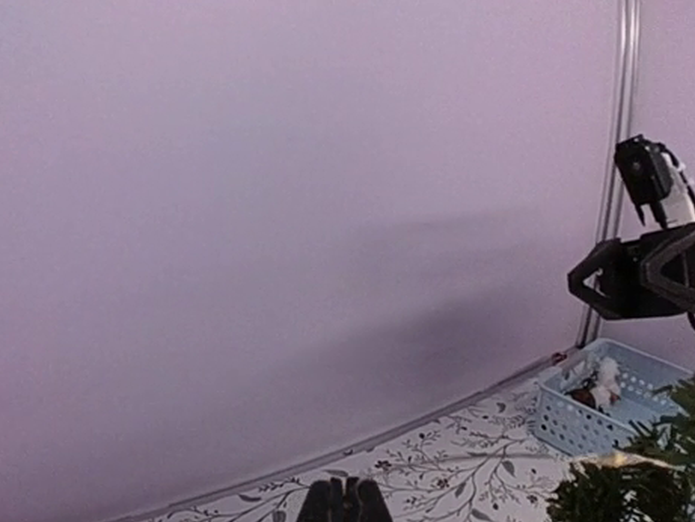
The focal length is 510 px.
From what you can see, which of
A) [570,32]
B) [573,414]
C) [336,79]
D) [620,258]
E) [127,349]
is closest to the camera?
[620,258]

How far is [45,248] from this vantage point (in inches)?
15.00

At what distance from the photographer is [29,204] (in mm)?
364

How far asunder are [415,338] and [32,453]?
1.547 ft

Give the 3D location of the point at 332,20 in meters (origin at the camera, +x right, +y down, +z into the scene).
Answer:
(-0.015, -0.236, 0.468)

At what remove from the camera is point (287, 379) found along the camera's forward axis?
0.561m

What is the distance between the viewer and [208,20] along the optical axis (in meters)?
0.404

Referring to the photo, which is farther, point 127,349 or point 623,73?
point 623,73

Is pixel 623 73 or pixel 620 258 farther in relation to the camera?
pixel 623 73

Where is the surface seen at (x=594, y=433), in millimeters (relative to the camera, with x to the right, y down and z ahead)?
(302, 213, 557)

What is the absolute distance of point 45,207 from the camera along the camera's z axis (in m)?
0.373

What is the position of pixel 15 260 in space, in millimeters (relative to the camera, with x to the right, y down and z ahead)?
(-277, 2, 368)

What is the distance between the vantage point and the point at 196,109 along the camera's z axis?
16.68 inches

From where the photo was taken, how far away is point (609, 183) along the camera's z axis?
825 mm

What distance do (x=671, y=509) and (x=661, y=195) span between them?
27.2cm

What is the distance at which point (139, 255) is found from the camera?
431mm

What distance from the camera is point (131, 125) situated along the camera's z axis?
1.298 ft

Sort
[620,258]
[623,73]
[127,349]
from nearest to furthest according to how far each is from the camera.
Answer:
[620,258] → [127,349] → [623,73]

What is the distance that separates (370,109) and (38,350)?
404 mm

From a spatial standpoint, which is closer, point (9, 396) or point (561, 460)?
point (9, 396)

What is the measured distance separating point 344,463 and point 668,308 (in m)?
0.404

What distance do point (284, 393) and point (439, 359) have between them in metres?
0.239

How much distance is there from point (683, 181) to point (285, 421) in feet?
1.570
